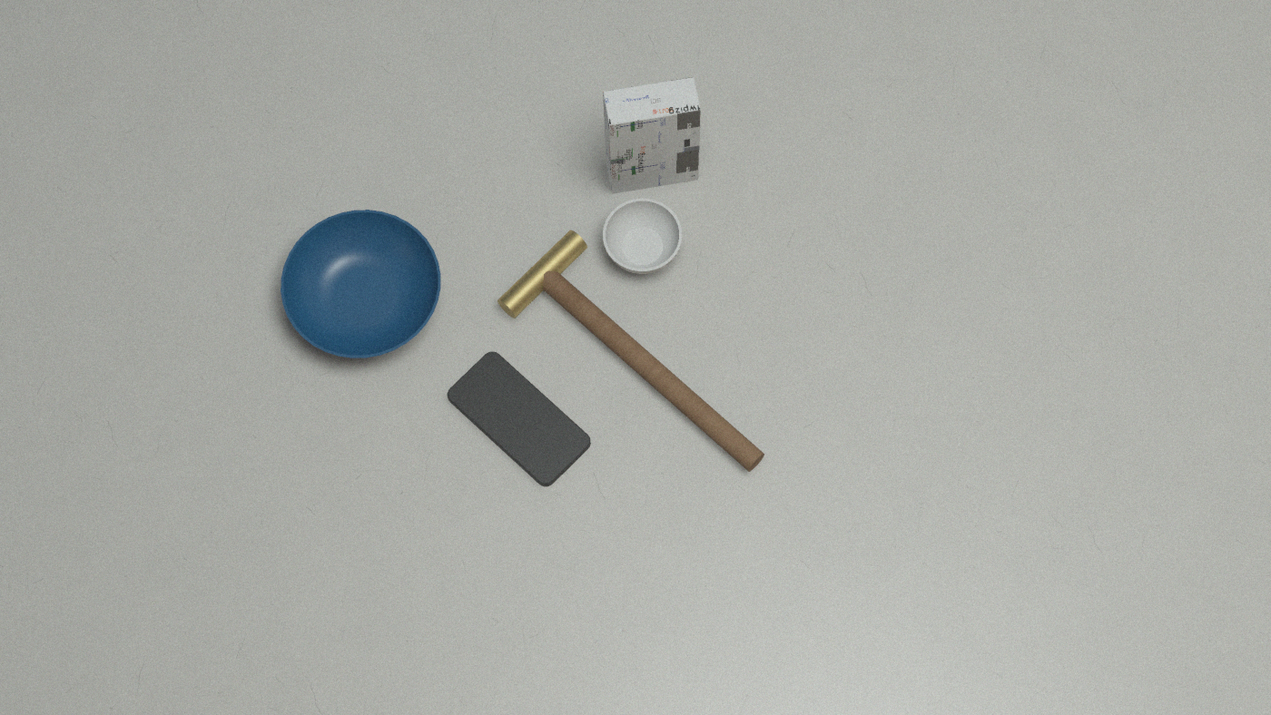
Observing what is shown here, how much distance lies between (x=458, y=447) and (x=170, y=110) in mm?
508

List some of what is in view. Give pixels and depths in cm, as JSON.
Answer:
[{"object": "bowl", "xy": [360, 283], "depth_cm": 269.6}]

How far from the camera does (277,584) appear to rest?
2585 mm

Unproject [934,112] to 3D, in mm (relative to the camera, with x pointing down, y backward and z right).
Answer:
(-268, -2766, 326)

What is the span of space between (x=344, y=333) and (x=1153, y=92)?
91.8 centimetres

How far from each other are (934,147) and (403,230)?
0.58 meters

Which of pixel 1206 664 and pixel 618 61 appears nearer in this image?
pixel 1206 664

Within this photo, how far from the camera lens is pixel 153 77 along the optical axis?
278.9 centimetres

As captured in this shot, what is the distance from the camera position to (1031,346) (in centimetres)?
267.0

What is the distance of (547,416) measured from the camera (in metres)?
2.64

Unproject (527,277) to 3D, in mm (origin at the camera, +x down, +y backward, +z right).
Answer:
(-85, -2675, -114)

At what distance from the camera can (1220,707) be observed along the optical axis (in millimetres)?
2533

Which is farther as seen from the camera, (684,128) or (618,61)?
(618,61)

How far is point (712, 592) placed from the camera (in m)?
2.58

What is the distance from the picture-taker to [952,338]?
2.67 meters

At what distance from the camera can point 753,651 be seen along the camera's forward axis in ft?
8.39

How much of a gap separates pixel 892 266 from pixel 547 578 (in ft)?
1.64
